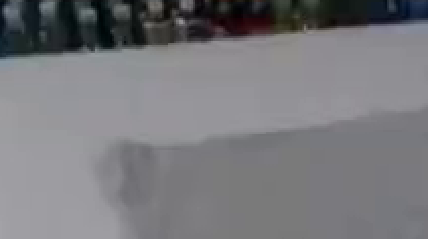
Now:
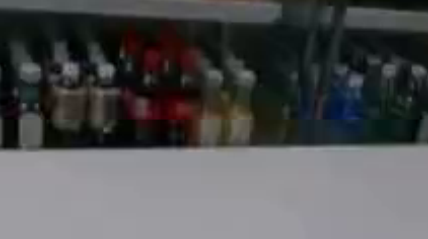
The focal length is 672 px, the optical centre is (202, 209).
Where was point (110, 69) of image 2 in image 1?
[190, 2]
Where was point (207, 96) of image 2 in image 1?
[278, 16]
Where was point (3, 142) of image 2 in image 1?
hidden
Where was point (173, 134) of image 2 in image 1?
hidden
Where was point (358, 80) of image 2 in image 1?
out of view
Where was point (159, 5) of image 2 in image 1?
out of view
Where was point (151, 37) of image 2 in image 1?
out of view
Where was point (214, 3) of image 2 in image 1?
out of view
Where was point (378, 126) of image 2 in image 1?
out of view
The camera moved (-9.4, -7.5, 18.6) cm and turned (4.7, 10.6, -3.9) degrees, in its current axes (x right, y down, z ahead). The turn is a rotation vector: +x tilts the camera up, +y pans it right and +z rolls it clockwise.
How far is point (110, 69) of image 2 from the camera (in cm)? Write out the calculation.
Match in image 1: (190, 2)
Lens distortion: small
Without the rotation = (190, 2) rotated by (-4.7, -10.6, 3.9) degrees = (78, 53)
Disparity in x = 78 - 110 = -32 px
Pixels from centre = 78 - 202 = -124 px
Depth = (focal length * move right - pixels from centre * move ahead) / disparity = (672 * (-9.4) - (-124) * 18.6) / (-32) = (-6316.8 - (-2306.4)) / (-32) = -4010.4 / (-32) = 125.3 cm
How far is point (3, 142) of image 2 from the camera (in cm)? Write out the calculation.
Match in image 1: hidden, so can't triangulate
Depth ~ 124.5 cm
